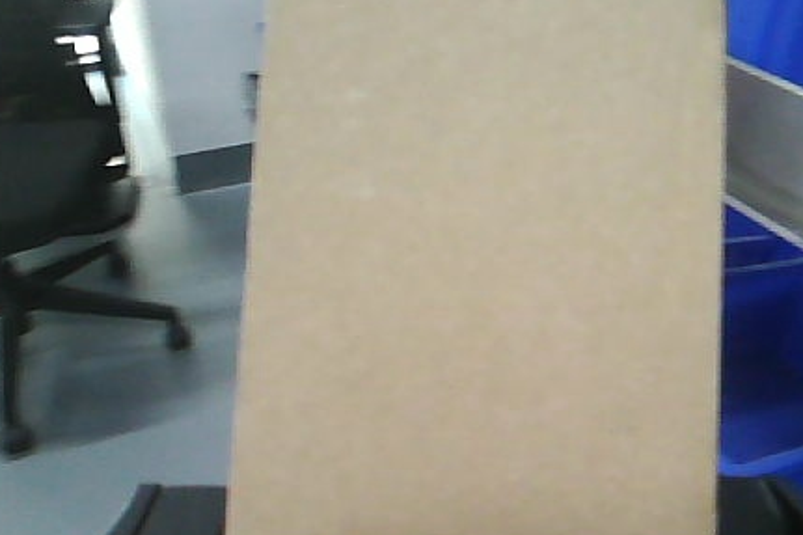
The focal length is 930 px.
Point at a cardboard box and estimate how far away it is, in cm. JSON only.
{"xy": [479, 248], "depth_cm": 8.7}
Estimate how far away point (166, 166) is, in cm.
268.3
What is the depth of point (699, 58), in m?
0.089
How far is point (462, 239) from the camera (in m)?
0.087
